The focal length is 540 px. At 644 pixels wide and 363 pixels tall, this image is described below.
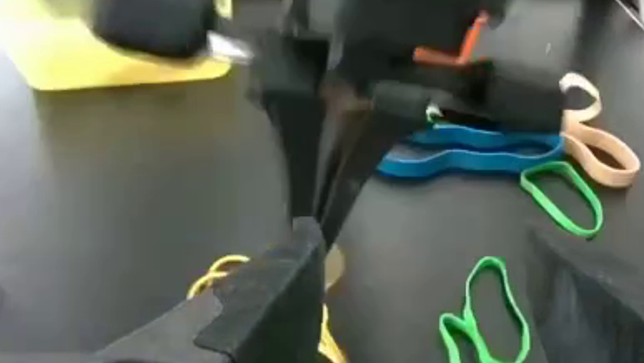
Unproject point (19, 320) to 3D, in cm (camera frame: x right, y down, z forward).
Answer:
(-16.8, 7.7, 32.3)

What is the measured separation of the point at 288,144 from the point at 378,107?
3.9 centimetres

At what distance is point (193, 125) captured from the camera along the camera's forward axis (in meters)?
0.440

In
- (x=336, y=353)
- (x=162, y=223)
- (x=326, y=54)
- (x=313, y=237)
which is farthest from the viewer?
(x=162, y=223)

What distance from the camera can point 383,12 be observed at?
162mm

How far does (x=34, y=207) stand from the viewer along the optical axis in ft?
1.259

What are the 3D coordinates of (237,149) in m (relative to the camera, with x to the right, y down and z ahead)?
(-0.063, -0.025, 0.419)

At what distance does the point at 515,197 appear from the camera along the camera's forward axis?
37.5cm

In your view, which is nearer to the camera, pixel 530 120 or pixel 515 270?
pixel 530 120

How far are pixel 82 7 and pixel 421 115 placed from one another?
1.467ft

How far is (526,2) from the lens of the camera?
0.587m

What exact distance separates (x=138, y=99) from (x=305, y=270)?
419 millimetres

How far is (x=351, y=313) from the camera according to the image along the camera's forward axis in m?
0.316

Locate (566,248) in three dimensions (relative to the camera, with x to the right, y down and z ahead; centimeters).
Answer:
(4.0, 1.1, 8.5)

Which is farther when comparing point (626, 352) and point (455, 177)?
point (455, 177)

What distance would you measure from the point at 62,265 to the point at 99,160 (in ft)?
0.307

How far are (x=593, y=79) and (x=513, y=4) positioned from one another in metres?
0.153

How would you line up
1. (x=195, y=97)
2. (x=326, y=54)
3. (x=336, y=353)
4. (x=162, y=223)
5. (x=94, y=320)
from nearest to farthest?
(x=326, y=54), (x=336, y=353), (x=94, y=320), (x=162, y=223), (x=195, y=97)

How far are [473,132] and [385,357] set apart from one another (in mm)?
190

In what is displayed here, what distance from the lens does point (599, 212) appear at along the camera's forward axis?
0.356 meters

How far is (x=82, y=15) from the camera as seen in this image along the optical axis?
0.539 meters

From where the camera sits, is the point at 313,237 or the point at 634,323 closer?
the point at 634,323

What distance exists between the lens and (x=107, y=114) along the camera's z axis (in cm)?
45.5
